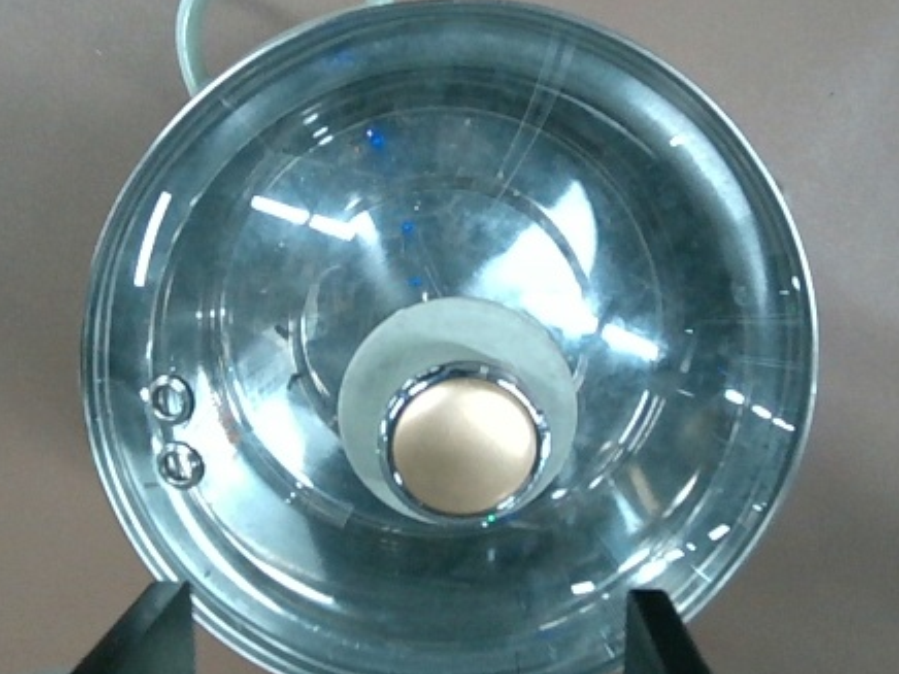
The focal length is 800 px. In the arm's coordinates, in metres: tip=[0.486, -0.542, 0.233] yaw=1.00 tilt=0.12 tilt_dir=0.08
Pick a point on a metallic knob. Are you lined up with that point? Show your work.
Metallic knob: at (464, 440)
Going straight down, the gripper lands at: (404, 374)
Offset right in the picture ≈ 0.015 m
Offset up in the picture ≈ 0.030 m, ignoring height (the point only appears below the landing spot because of the viewpoint)
Picture right, in the arm's axes = (cos(yaw), sin(yaw)) = (cos(1.00), sin(1.00)) = (0.540, 0.841)
Picture up, in the arm's axes = (-sin(yaw), cos(yaw)) = (-0.841, 0.540)
Move = offset right × picture right + offset up × picture up = 0.015 × (0.540, 0.841) + 0.030 × (-0.841, 0.540) = (-0.017, 0.029) m
Target = tip + move = (0.486, -0.542) + (-0.017, 0.029) = (0.469, -0.513) m
Length of the move = √((-0.017)² + 0.029²) = 0.034 m
Lined up (within 0.02 m)? 0.034 ≥ 0.02, so no
